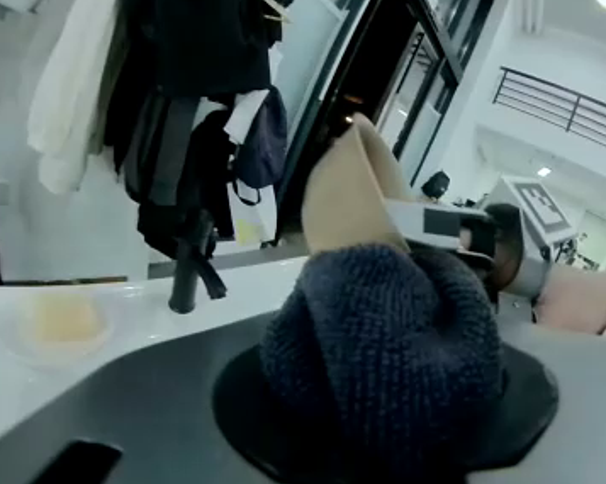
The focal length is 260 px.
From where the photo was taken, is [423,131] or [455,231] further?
[423,131]

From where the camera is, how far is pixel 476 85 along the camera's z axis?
8.711 feet

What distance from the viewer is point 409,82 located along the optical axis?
216.7 centimetres

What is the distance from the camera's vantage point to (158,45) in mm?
441

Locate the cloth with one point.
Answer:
(387, 338)

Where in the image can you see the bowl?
(348, 191)

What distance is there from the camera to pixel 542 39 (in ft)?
7.533

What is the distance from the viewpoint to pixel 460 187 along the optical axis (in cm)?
424.0

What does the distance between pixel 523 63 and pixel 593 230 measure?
3621 millimetres

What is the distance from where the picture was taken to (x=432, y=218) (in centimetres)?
14.1

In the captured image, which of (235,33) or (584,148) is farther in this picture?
(584,148)

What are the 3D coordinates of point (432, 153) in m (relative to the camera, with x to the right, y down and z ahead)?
(1.863, -1.250, 3.256)

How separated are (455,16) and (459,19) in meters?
0.065

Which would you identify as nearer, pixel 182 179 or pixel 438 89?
pixel 182 179

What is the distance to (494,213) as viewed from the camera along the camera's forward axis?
0.146 metres

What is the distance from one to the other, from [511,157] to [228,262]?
510.8 cm

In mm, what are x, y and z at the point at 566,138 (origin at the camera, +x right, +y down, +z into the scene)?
(4302, -1488, 2569)

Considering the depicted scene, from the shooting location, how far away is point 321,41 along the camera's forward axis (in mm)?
1375

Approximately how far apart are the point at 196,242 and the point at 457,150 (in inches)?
164.37
